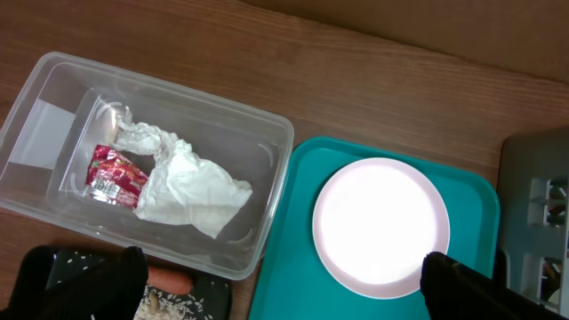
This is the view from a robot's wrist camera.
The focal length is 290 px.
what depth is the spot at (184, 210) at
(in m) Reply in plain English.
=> Relative to the camera, the spot at (184, 210) sits at a depth of 0.375 meters.
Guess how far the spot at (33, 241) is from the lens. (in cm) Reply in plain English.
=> Seen from the camera, the spot at (33, 241) lies at a depth of 40.5 centimeters.
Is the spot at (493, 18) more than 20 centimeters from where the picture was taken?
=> yep
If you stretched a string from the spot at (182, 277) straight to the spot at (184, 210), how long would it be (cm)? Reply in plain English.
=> The direct distance between the spot at (182, 277) and the spot at (184, 210) works out to 8.9 centimeters.
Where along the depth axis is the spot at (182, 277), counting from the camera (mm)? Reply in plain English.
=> From where the picture was taken, the spot at (182, 277) is about 376 millimeters away.
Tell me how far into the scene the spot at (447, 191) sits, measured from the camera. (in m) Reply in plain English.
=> The distance from the camera to the spot at (447, 191) is 0.417 meters.
